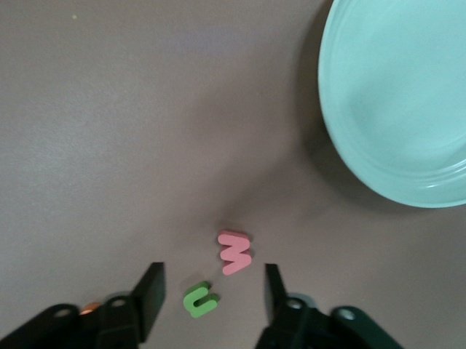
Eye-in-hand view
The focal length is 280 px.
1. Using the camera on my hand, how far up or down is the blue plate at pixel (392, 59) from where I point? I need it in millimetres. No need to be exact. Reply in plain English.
You need 138 mm up.
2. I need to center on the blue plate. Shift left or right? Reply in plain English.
I'd say right.
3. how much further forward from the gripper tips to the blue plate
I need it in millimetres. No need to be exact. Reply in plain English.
Still 53 mm.
